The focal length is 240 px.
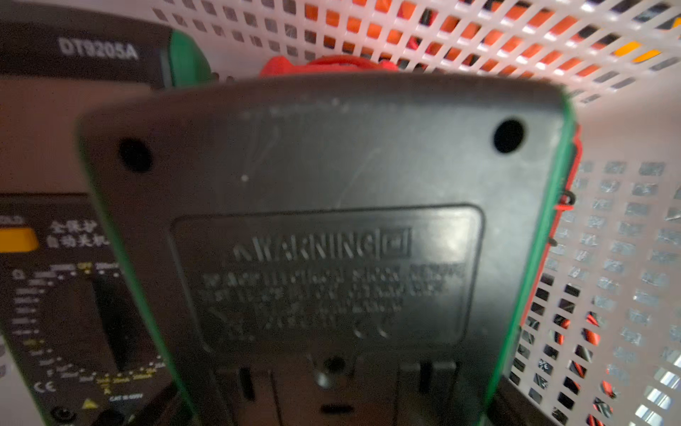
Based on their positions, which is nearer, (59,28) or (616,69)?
(59,28)

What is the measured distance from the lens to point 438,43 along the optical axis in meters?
0.122

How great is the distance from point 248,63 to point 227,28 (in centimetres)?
2.5

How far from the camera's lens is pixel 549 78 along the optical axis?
0.125m

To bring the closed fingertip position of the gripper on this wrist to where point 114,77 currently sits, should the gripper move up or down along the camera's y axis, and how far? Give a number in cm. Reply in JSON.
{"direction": "up", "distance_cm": 8.9}

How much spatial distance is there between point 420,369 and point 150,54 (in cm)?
11.2

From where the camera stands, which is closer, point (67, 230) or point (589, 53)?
point (67, 230)

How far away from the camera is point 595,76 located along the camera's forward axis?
4.66 inches

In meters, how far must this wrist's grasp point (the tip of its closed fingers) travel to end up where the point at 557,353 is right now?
0.158

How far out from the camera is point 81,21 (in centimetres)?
7.0

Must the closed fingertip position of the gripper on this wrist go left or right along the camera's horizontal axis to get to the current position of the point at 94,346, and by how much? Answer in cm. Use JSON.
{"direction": "left", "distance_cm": 9.2}

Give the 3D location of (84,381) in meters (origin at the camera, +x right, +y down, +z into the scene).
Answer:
(-0.099, 0.062, 0.093)

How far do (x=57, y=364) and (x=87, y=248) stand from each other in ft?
0.153

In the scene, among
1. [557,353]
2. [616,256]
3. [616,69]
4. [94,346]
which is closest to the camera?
[94,346]

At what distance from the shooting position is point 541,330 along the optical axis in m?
0.163

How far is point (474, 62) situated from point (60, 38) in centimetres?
16.5

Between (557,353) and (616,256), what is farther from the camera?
(557,353)

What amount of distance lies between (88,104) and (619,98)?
234 millimetres

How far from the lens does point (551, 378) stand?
15.7 cm

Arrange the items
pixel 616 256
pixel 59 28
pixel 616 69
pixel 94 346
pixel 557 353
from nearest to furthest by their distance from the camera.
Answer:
pixel 59 28
pixel 94 346
pixel 616 69
pixel 616 256
pixel 557 353

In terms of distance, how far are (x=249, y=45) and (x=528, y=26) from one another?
142mm

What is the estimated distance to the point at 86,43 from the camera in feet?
0.232

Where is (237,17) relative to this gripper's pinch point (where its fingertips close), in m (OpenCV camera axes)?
(-0.055, -0.148, 0.034)

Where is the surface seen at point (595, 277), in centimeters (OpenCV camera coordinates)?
(15.2, 3.6, 14.1)

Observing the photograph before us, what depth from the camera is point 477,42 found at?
0.113 meters

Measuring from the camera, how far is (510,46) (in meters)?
0.115

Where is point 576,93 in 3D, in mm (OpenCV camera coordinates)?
(133, -62, 133)
